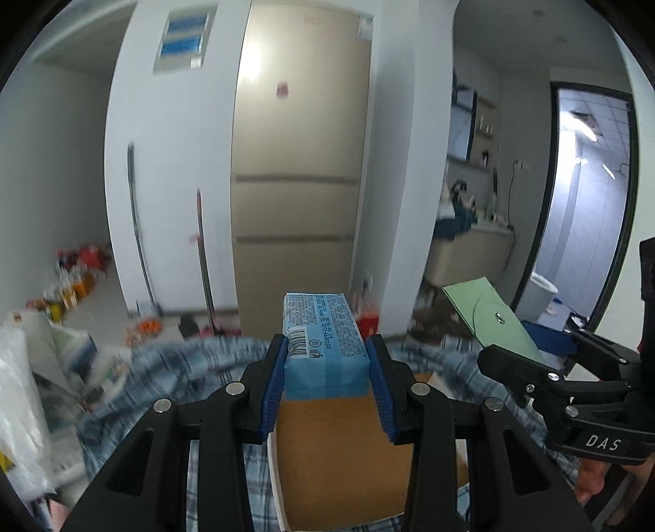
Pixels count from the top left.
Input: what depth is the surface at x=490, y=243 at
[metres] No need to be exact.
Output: Approximately 1.37 metres.
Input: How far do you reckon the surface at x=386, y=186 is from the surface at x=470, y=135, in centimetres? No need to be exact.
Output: I get 98 centimetres.
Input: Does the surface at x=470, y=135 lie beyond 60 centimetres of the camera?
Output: Yes.
